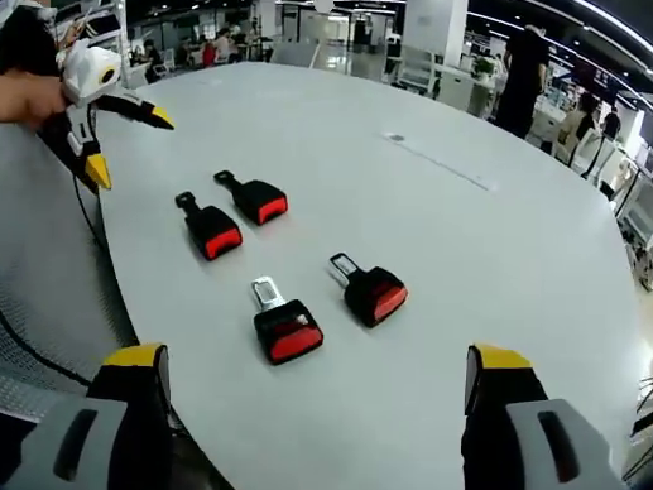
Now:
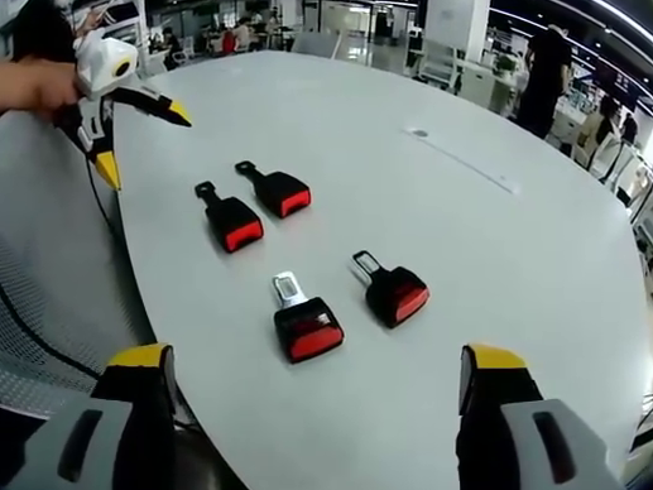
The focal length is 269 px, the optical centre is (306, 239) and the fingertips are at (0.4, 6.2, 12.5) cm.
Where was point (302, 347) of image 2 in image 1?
[283, 349]
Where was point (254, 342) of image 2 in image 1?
[235, 345]
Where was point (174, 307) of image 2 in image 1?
[157, 314]
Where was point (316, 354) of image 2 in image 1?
[296, 355]
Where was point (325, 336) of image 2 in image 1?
[304, 337]
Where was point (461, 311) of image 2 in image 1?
[441, 308]
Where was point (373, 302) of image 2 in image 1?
[351, 302]
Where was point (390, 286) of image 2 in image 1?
[368, 286]
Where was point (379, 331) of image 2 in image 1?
[358, 330]
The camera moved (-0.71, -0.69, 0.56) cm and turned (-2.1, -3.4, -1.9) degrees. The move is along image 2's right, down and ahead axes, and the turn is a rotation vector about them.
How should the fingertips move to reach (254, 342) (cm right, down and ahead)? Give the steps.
In image 1: (235, 345)
Lens distortion: too large to triangulate
Estimated depth: about 23.6 cm
Right of the camera: about -4.9 cm
Down from the camera: about 9.7 cm
Offset = (right, down, depth) - fingertips = (-4.9, 9.7, 23.6) - (0.4, 6.2, 12.5) = (-5.3, 3.5, 11.1) cm
Between the fingers? no
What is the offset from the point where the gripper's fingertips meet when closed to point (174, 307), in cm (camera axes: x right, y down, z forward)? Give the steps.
In image 1: (157, 314)
Lens distortion: too large to triangulate
Estimated depth: about 25.6 cm
Right of the camera: about -14.0 cm
Down from the camera: about 7.3 cm
Offset = (right, down, depth) - fingertips = (-14.0, 7.3, 25.6) - (0.4, 6.2, 12.5) = (-14.4, 1.1, 13.1) cm
Between the fingers? no
